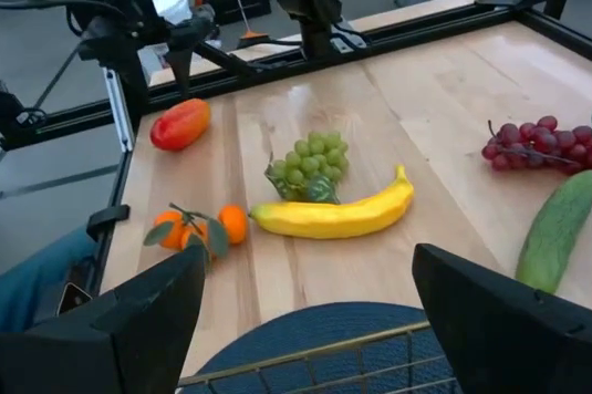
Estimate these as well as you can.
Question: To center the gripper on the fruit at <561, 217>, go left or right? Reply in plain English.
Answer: The fruit at <561, 217> lies to the gripper's right.

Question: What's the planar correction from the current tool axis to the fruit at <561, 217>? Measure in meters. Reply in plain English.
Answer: The alignment correction needed for the fruit at <561, 217> in the gripper frame is 0.248 meters to the right and 0.074 meters down.

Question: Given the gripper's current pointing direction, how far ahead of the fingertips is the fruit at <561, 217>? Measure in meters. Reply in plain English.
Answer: In the gripper's forward direction, the gap from the tips to the fruit at <561, 217> measures 0.196 meters.

